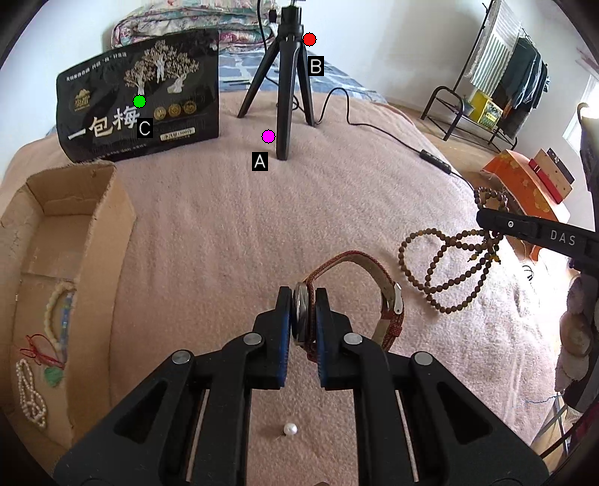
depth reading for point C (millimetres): 193
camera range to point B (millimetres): 1085
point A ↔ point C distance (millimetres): 188
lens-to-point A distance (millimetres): 303
